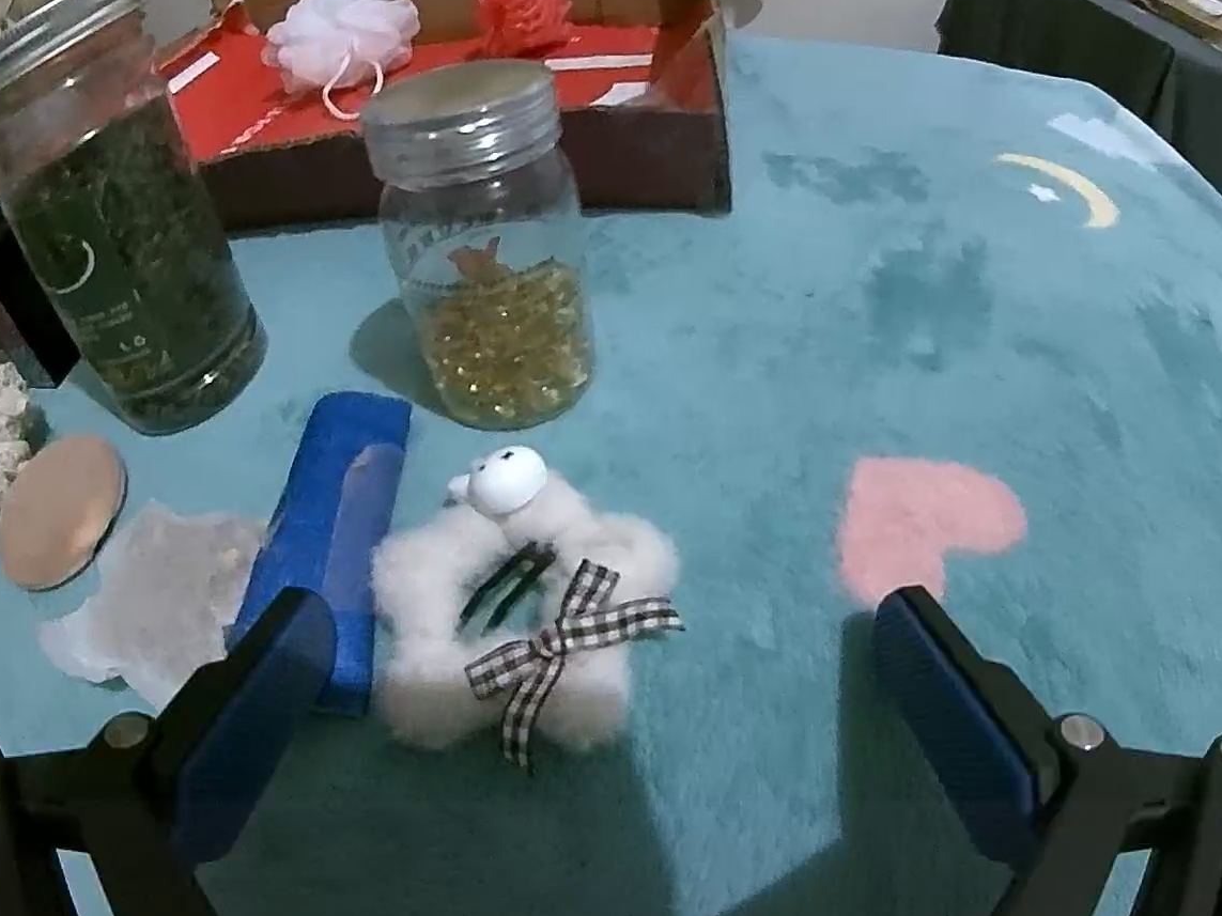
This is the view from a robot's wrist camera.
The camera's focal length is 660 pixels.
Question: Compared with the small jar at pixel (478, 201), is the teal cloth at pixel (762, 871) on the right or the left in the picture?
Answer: right

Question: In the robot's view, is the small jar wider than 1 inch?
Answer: yes

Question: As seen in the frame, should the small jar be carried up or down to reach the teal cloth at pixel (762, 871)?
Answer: down

